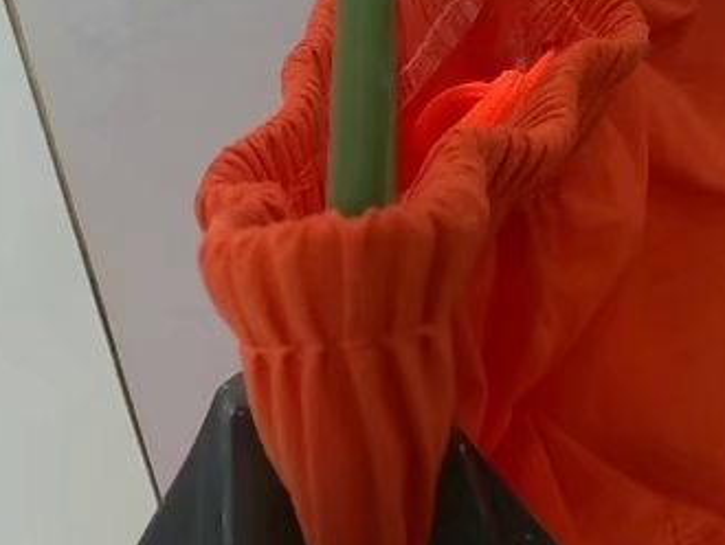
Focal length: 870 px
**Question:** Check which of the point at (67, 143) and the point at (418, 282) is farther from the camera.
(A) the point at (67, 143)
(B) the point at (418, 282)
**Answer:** (A) the point at (67, 143)

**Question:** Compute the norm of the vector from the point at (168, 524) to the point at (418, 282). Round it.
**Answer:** 1 inch.

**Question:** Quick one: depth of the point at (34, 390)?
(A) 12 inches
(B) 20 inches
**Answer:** (A) 12 inches

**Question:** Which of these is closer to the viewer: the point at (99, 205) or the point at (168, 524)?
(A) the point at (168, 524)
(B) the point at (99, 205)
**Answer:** (A) the point at (168, 524)

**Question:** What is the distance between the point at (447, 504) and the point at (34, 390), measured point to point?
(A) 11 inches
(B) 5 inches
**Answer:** (A) 11 inches

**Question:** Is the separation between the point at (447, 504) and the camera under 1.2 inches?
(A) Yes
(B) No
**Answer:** (B) No

